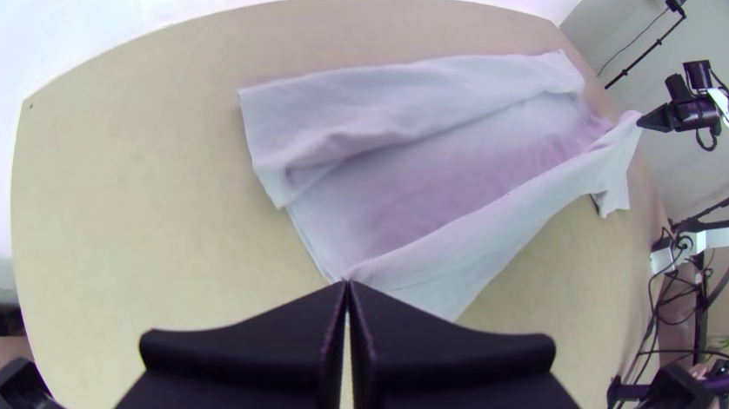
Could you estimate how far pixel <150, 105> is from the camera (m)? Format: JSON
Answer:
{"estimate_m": 0.230}
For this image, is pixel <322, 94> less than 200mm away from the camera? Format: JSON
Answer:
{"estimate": false}
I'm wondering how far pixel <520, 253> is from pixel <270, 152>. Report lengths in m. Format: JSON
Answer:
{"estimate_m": 0.272}
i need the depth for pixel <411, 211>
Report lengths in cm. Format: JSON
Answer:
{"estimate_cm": 27.0}
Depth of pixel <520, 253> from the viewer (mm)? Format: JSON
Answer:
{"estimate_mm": 294}
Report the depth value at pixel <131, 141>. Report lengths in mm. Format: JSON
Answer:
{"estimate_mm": 213}
